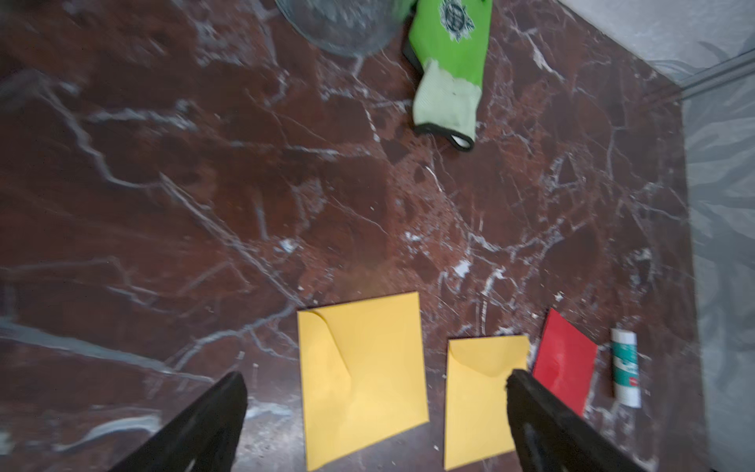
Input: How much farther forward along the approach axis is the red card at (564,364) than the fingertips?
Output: About 0.158 metres
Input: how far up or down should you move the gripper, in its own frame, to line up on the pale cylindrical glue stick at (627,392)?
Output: 0.244 metres down
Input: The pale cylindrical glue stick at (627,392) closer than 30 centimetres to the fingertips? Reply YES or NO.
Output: NO
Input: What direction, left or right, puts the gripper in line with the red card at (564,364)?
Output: Right
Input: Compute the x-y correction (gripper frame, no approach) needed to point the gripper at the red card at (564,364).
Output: 0.231 metres right; 0.189 metres down
